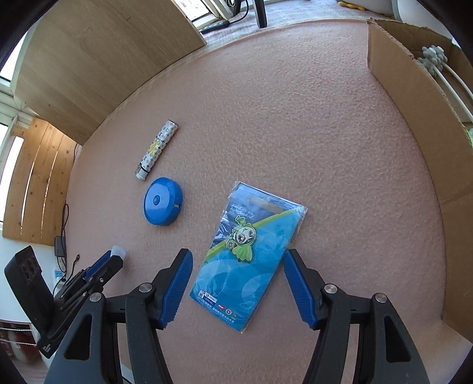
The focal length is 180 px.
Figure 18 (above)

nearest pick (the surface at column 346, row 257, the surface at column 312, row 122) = the surface at column 346, row 257
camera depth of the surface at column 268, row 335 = 11.5 cm
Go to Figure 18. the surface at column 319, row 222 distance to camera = 11.8 cm
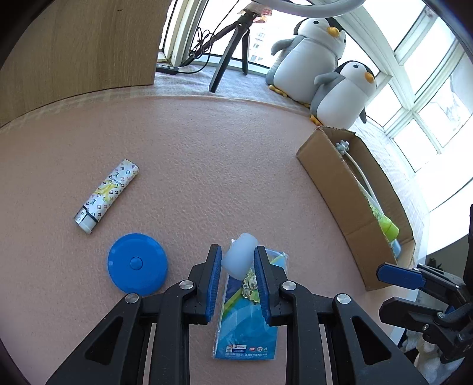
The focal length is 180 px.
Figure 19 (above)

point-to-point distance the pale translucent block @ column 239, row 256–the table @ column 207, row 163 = 12.4 cm
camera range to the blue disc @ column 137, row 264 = 11.7 cm
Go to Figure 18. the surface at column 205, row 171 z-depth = 16.9 cm
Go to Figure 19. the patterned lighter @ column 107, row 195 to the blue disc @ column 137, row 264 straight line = 6.9 cm
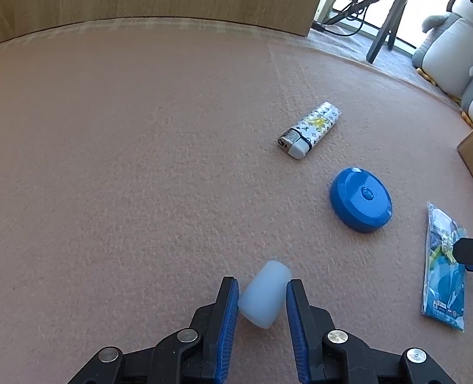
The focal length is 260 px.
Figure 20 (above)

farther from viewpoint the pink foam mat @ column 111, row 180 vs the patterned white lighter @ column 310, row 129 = the patterned white lighter
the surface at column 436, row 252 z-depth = 16.6 cm
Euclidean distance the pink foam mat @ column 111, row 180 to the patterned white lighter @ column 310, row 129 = 15.1 cm
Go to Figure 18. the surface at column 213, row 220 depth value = 15.5 cm
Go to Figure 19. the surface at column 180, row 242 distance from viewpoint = 15.1 cm
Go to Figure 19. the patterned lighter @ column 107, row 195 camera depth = 13.3 cm
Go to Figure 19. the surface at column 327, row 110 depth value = 35.0 cm
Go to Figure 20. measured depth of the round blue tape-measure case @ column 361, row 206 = 16.4 cm
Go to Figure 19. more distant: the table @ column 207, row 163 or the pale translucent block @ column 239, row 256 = the table
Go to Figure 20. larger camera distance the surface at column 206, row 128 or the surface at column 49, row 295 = the surface at column 206, row 128
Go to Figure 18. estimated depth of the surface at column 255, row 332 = 12.0 cm
